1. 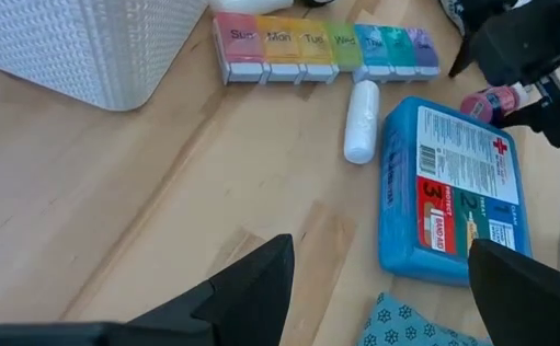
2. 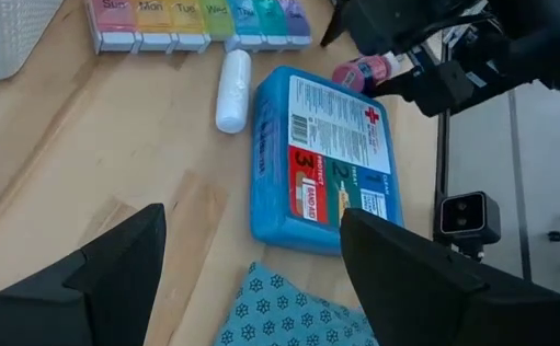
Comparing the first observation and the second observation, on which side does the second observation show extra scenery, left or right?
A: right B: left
A
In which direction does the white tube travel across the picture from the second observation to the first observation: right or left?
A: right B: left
A
